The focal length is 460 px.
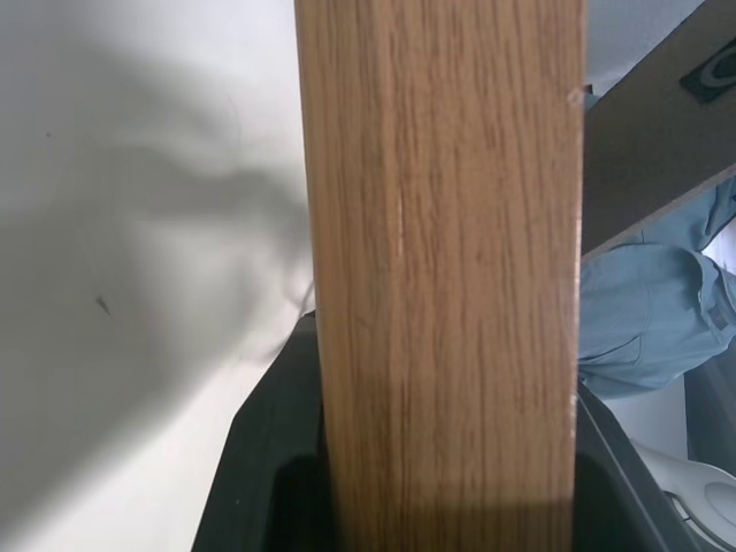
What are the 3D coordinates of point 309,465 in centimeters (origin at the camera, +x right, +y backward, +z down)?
(-0.7, -5.7, 2.4)

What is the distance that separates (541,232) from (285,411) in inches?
1.62

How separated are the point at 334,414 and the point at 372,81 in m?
0.040

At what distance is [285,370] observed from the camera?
0.071 metres

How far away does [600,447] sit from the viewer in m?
0.061

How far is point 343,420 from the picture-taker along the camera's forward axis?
5.6 cm

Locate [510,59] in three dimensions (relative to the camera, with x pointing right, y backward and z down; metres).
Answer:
(0.016, -0.051, -0.025)

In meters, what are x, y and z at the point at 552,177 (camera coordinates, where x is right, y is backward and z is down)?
(0.021, -0.052, -0.012)

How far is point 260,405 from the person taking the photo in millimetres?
65

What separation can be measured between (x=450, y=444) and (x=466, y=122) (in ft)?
0.123

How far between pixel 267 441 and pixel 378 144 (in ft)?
0.131

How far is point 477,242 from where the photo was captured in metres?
0.052

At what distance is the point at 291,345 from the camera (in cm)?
7.8

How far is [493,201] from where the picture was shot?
0.169 ft

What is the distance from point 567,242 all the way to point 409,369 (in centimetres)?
2.4

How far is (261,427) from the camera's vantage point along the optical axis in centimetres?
6.2

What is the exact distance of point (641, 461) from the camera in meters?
0.061

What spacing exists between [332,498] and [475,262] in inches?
1.40
